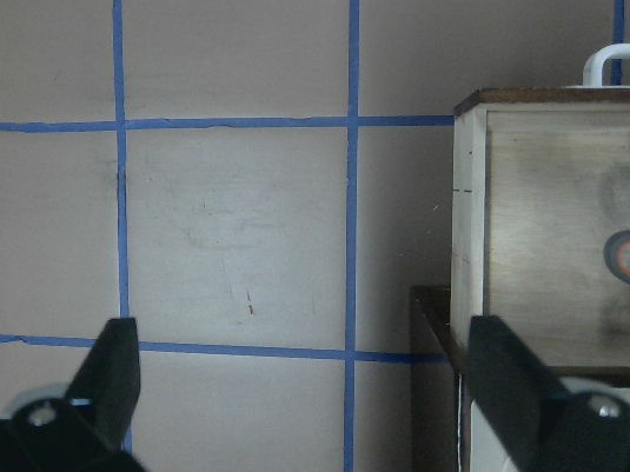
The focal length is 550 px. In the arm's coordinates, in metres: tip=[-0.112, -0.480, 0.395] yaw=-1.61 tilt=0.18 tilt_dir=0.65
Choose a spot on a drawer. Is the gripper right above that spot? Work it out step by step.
Drawer: pixel (537, 225)
Spot straight below the gripper: (331, 200)
Error right in the image ≈ 0.154 m
Error up in the image ≈ -0.008 m
Image right, in the arm's axes = (cos(yaw), sin(yaw)) = (cos(-1.61), sin(-1.61)) = (-0.039, -0.999)
Image up, in the arm's axes = (-sin(yaw), cos(yaw)) = (0.999, -0.039)
Move = error right × image right + error up × image up = 0.154 × (-0.039, -0.999) + (-0.008) × (0.999, -0.039) = (-0.014, -0.154) m
Goal = tip + move = (-0.112, -0.480) + (-0.014, -0.154) = (-0.126, -0.634) m
Distance to move = √((-0.014)² + (-0.154)²) = 0.155 m
Lined up (within 0.02 m)? 0.155 ≥ 0.02, so no
